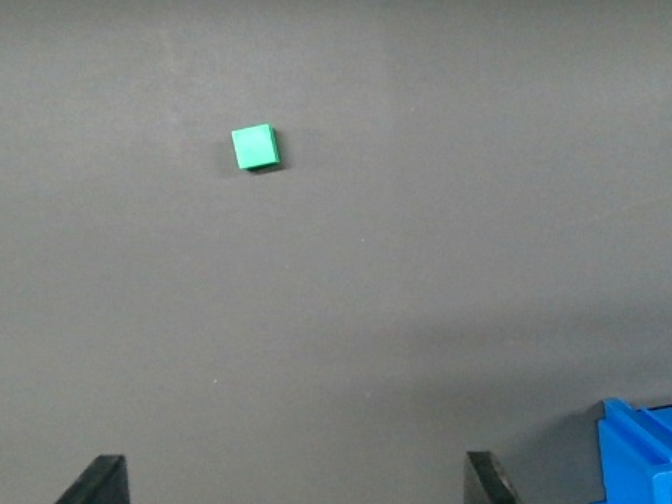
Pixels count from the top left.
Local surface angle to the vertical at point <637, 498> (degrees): 4
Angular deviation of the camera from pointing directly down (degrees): 6
